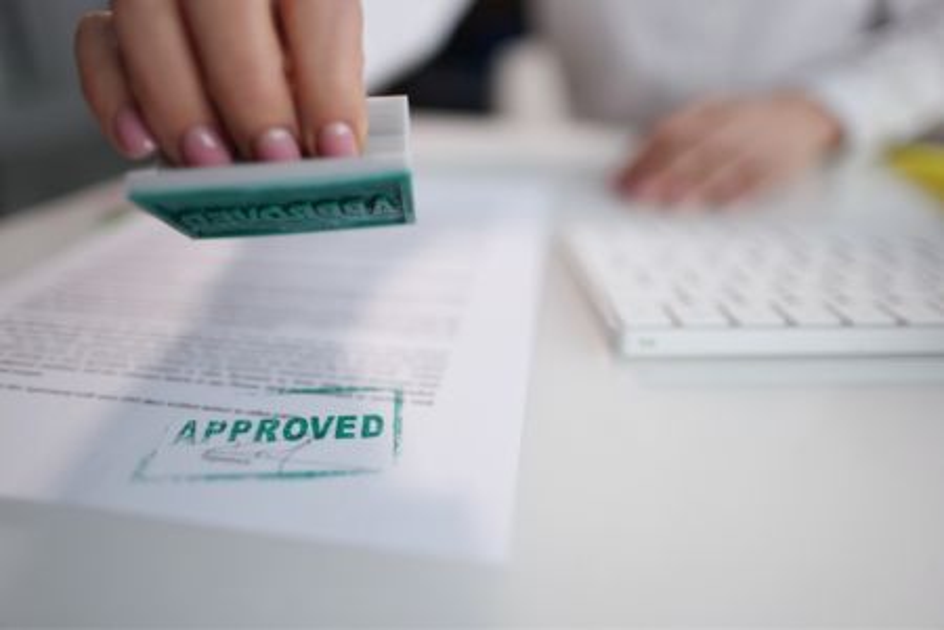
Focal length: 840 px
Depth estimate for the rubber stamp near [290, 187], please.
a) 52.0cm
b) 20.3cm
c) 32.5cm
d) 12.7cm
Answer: b
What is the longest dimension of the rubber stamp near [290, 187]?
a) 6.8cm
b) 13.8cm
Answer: a
